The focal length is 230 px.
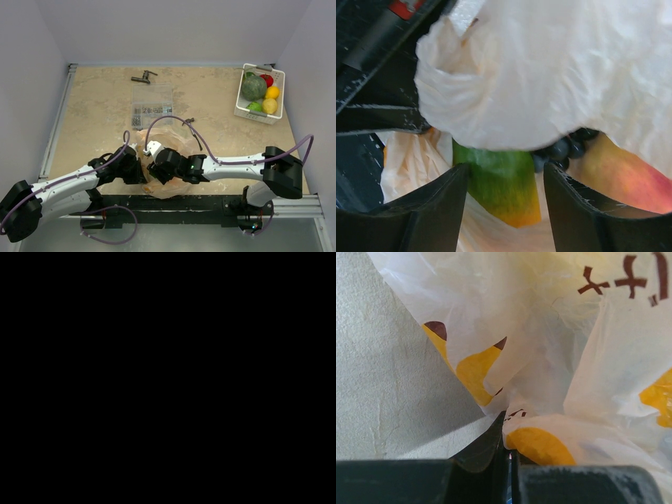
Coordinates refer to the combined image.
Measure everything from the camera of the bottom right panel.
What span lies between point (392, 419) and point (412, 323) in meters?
0.05

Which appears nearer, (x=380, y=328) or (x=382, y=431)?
(x=380, y=328)

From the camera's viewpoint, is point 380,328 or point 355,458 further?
point 355,458

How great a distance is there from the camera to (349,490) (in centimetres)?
3.3

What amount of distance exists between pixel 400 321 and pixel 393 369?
0.02m

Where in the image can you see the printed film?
(613, 351)

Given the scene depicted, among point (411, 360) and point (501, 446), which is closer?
point (501, 446)

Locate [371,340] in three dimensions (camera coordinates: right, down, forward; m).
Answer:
(-0.058, -0.016, 0.104)

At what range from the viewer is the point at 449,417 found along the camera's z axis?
14.2 centimetres

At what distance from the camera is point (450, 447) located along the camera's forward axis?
0.507ft

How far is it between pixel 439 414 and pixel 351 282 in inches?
3.04

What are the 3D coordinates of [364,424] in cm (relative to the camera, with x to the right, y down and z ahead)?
(-7.0, 2.4, 12.0)

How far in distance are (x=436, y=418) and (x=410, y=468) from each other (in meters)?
0.11

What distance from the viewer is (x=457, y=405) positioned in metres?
0.14

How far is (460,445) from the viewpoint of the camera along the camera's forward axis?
157 mm

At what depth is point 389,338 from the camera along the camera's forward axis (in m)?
0.11

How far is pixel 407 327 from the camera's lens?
10.8 centimetres

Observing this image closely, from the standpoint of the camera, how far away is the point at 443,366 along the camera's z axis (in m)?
0.12
